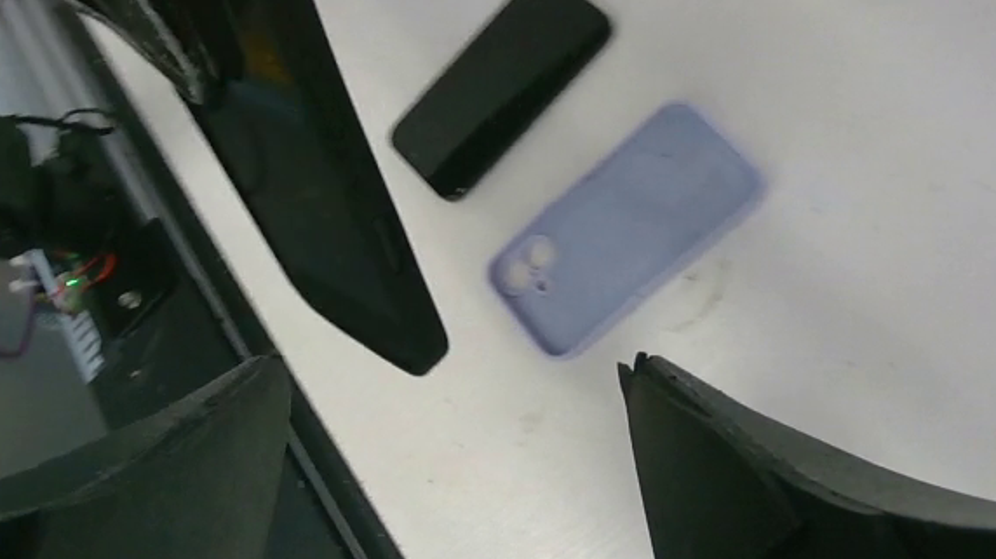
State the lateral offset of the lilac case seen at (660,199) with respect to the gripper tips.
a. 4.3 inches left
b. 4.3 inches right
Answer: b. 4.3 inches right
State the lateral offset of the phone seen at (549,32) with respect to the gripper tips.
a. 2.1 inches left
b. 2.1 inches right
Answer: b. 2.1 inches right
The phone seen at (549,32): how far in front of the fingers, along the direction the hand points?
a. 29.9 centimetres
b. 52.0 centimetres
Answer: a. 29.9 centimetres
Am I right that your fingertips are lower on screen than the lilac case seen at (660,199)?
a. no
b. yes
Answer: b. yes
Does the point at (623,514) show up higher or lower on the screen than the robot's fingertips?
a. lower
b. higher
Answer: a. lower
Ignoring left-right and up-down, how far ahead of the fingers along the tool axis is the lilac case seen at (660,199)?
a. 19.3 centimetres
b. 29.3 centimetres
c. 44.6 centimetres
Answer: a. 19.3 centimetres
